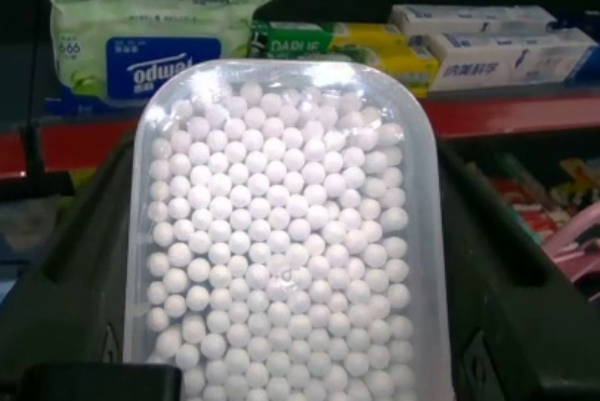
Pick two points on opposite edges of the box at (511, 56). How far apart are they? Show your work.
True size ≈ 5.6 cm
Edge pixels: (510, 34), (513, 83)
Size in the image = √((513 − 510)² + (83 − 34)²) = 49 px
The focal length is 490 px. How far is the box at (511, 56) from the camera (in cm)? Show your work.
Distance from the camera = focal length × true size / size in the image = 490 × 5.6 / 49 = 56.0 cm
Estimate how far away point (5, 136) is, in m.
0.418
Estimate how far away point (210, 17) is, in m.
0.401
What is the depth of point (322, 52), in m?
0.486
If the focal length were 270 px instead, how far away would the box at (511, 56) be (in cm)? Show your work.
Distance from the camera = focal length × true size / size in the image = 270 × 5.6 / 49 = 30.9 cm
